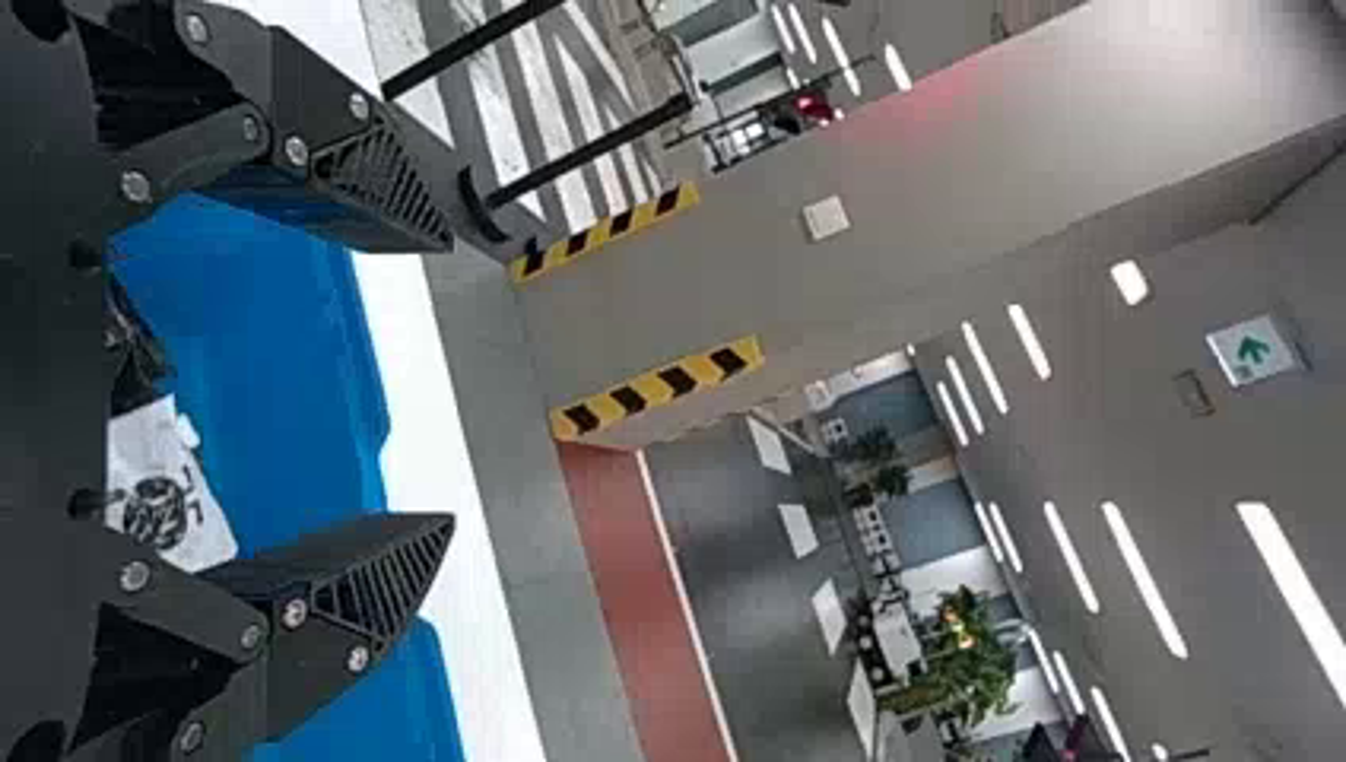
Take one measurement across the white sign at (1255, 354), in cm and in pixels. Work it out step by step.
Actual size ≈ 23.5 cm
Opposite edges: (1244, 321), (1263, 379)
Size in the image = √((1263 - 1244)² + (379 - 321)²) = 61 px
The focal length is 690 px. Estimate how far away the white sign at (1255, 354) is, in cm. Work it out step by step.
Depth = focal length · actual size / size in the image = 690 · 23.5 / 61 = 265.8 cm
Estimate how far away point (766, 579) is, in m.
5.00
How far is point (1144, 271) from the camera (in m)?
3.65
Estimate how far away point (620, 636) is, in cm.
247.7
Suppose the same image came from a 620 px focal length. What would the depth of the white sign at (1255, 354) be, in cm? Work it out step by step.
Depth = focal length · actual size / size in the image = 620 · 23.5 / 61 = 238.9 cm
